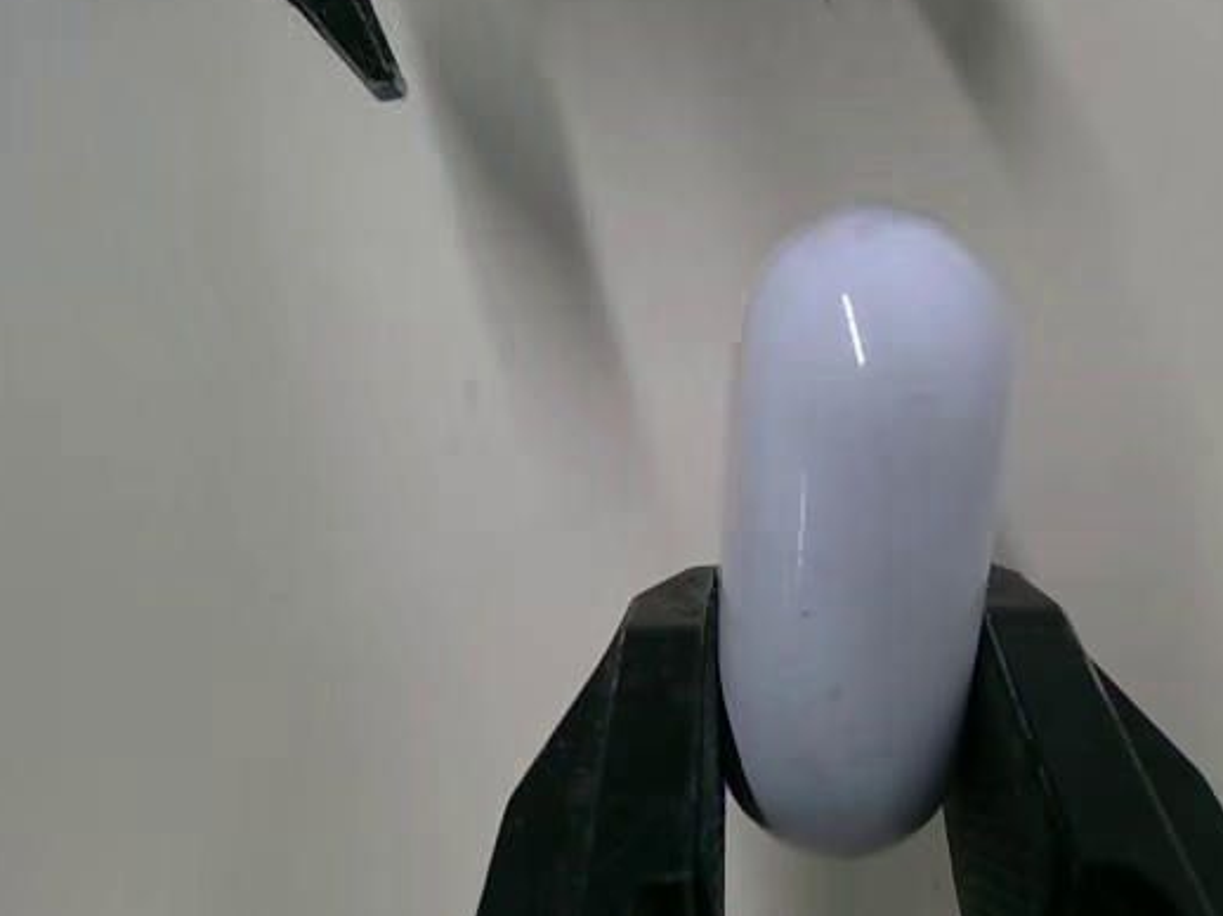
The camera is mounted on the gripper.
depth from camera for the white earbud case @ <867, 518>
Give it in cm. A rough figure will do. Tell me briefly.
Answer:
The distance between the lens and the white earbud case @ <867, 518> is 6 cm.
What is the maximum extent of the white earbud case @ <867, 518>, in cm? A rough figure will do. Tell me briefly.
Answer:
The real-world length of the white earbud case @ <867, 518> comes to approximately 5 cm.
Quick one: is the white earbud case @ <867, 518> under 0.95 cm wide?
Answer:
No
